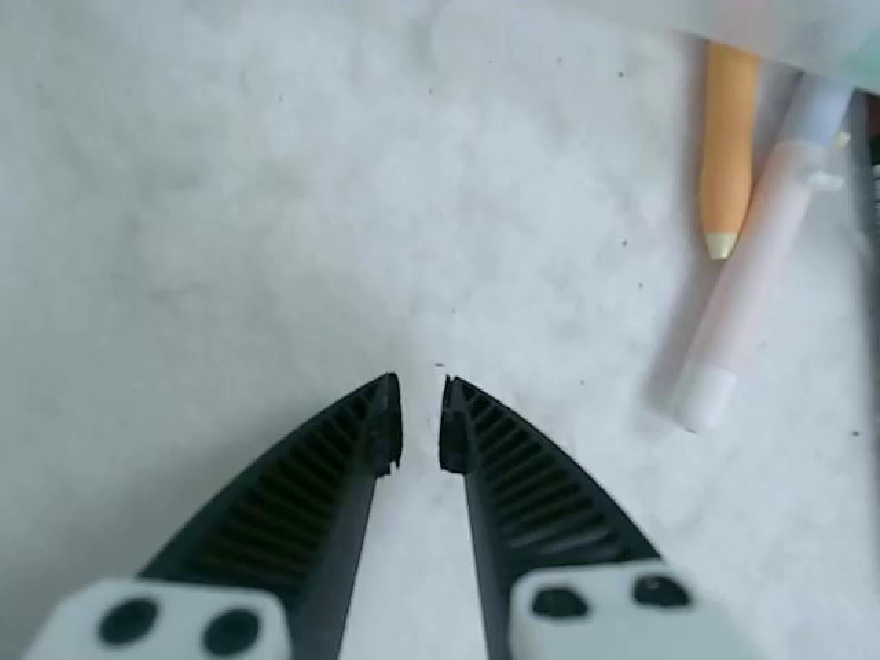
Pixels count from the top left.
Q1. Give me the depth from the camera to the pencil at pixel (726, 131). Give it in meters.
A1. 0.183

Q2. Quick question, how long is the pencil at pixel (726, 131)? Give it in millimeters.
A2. 62

